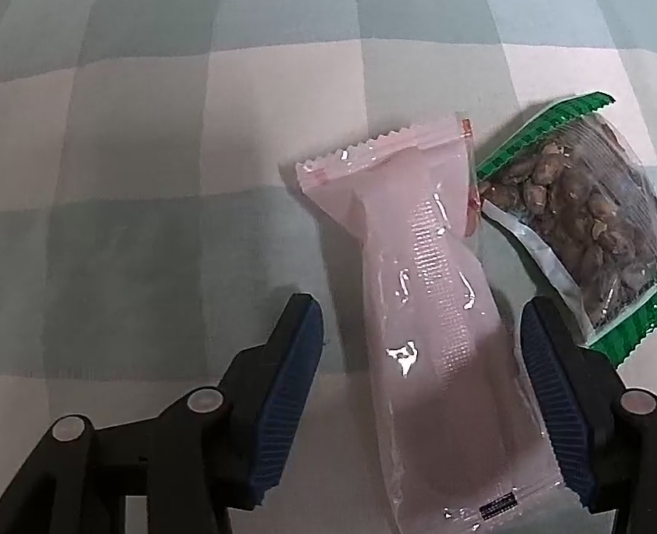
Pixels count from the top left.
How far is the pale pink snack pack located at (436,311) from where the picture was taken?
Approximately 122 mm

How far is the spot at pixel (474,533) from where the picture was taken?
Approximately 116 mm

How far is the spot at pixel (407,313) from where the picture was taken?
Approximately 122 mm

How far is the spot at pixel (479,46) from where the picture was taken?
Approximately 155 mm

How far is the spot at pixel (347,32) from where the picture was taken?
Approximately 156 mm

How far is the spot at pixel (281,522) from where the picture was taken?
Approximately 120 mm

